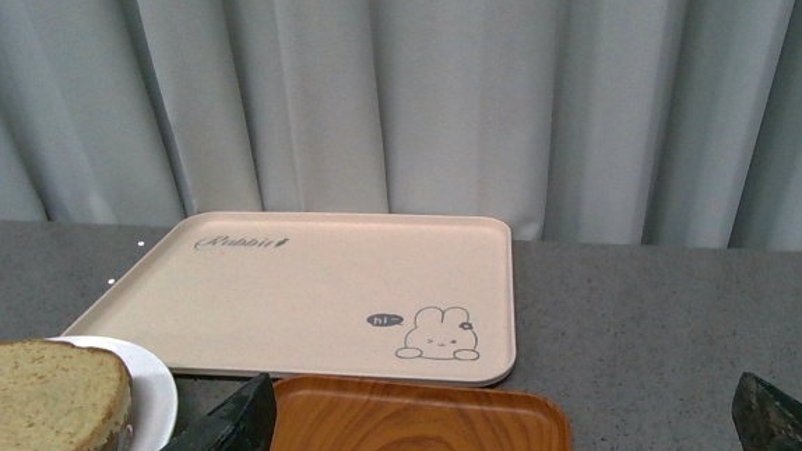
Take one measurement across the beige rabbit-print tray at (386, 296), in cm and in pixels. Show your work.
Physical span ~ 38.0 cm
Edges: (112, 287), (512, 302)
Span in pixels = sqrt((512 - 112)**2 + (302 - 287)**2) = 400 px
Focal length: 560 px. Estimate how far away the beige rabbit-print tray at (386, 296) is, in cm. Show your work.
Distance = focal length * physical span / span in pixels = 560 * 38.0 / 400 = 53.2 cm
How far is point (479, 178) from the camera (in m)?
0.60
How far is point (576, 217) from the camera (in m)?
0.62
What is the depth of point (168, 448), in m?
0.08
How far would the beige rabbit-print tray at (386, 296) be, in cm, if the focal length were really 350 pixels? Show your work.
Distance = focal length * physical span / span in pixels = 350 * 38.0 / 400 = 33.2 cm
